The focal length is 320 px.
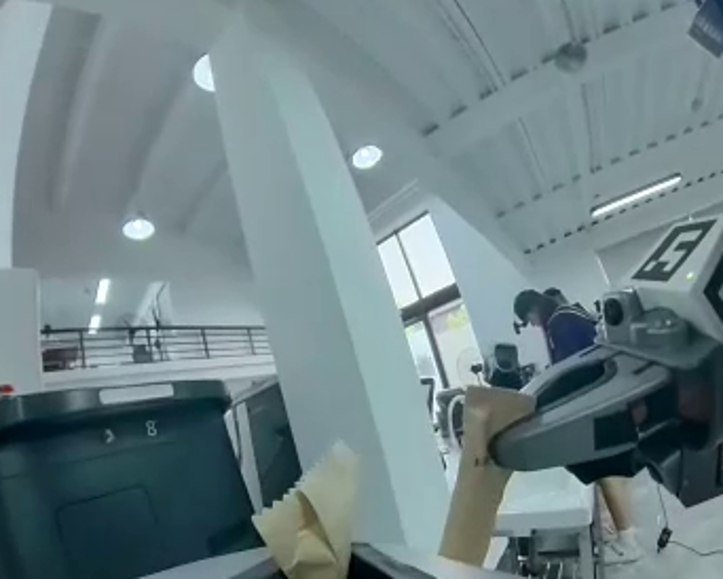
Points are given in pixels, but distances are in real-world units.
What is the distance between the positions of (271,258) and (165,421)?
16.84 inches

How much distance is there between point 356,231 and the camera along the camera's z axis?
2.447ft

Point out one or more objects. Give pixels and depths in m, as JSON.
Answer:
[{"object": "crumpled tan paper wrapper", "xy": [320, 569], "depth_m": 0.066}]

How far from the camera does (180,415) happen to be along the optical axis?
525 mm

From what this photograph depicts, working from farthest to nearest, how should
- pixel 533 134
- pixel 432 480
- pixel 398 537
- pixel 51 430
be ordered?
pixel 533 134
pixel 432 480
pixel 398 537
pixel 51 430

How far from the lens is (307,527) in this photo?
69 mm

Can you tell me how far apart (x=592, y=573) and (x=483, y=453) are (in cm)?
91.0

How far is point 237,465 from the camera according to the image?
593 mm

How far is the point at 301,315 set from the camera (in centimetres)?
66.2

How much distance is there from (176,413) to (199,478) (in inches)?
5.45

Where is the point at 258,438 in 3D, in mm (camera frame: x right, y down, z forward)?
(-336, 479, 926)

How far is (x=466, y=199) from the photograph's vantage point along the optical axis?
3238 millimetres

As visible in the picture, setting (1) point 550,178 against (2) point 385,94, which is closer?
(2) point 385,94

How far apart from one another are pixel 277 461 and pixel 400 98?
2.253 meters

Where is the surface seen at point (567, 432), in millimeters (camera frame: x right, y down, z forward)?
(107, 66, 138)

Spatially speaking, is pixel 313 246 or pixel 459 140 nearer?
pixel 313 246

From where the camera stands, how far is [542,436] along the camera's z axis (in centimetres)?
14.3

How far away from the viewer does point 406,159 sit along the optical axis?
2.378 m
